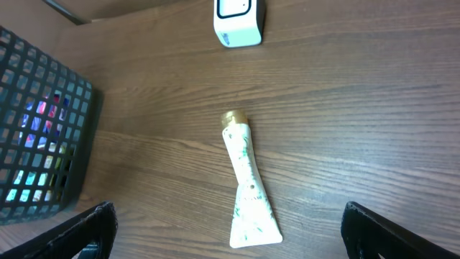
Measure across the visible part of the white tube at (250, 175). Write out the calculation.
True span: about 19.0 cm
Edges: (247, 122), (256, 244)
Span in the image = sqrt((256 - 247)^2 + (244 - 122)^2) = 122 px
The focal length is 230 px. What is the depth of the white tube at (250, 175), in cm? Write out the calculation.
Distance = focal length * true span / span in the image = 230 * 19.0 / 122 = 35.8 cm
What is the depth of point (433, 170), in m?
0.295
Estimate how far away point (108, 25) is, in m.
0.752
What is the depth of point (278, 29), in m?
0.462
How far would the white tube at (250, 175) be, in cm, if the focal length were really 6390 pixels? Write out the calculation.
Distance = focal length * true span / span in the image = 6390 * 19.0 / 122 = 995.2 cm
